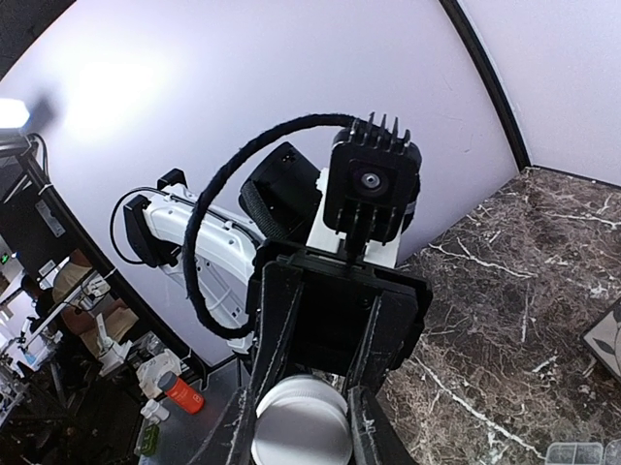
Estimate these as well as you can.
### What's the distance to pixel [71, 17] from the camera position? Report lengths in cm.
50.8

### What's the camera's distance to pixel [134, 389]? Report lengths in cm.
115.4

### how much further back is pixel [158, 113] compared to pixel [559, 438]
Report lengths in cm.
37.2

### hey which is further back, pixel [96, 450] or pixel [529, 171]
pixel [96, 450]

